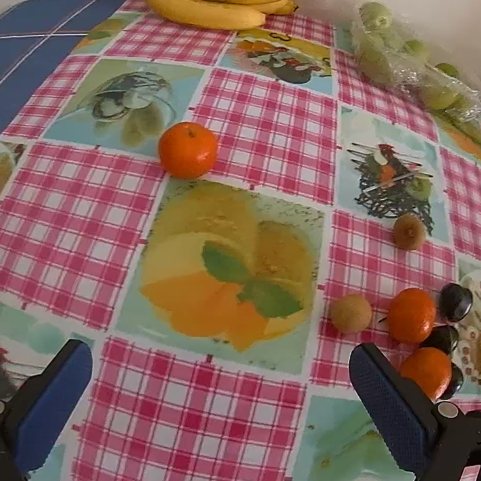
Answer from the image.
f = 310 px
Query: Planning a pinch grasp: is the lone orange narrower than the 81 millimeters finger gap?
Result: yes
